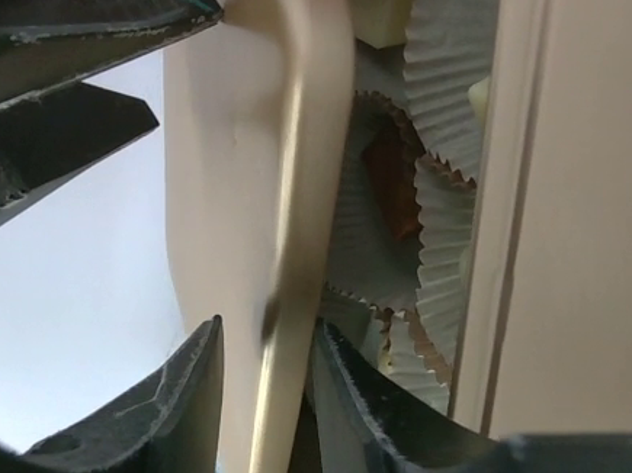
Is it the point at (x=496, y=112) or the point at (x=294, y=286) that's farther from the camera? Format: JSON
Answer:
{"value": "point at (x=294, y=286)"}
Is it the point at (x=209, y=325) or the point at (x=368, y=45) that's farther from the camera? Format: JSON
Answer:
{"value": "point at (x=368, y=45)"}
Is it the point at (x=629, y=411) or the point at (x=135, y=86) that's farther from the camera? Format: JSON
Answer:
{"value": "point at (x=135, y=86)"}
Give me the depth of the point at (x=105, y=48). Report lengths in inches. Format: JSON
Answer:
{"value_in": 5.1}
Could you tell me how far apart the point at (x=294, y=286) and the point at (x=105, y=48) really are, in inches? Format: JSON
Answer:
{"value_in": 2.8}
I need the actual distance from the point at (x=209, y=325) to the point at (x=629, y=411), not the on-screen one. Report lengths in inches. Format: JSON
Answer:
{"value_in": 3.9}
